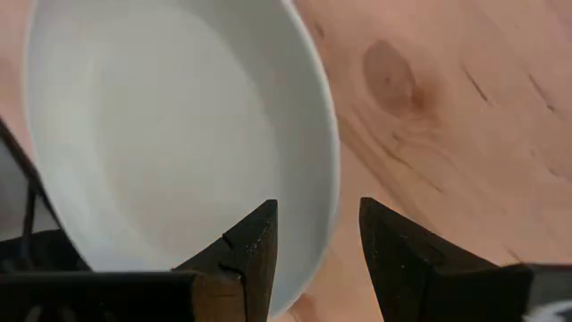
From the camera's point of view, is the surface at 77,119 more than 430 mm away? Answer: no
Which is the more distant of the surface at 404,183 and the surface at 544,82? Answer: surface at 404,183
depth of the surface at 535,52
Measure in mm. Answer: 93
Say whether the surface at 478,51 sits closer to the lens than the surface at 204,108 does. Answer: yes
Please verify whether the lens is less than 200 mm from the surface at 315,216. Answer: yes
